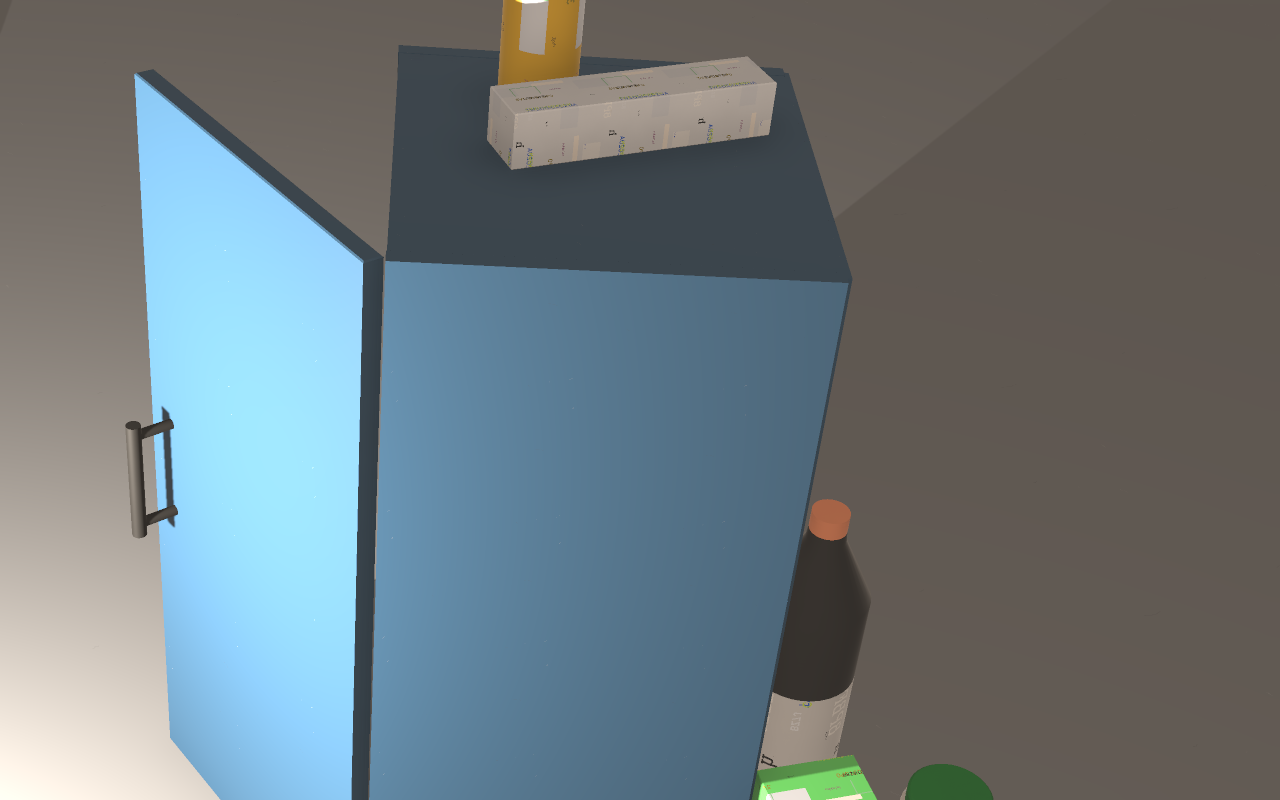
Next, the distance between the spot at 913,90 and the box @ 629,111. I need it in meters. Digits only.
1.66

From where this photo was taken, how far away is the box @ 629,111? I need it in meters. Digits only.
1.23

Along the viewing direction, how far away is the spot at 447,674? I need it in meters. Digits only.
1.30

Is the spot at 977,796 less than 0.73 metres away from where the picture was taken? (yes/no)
no

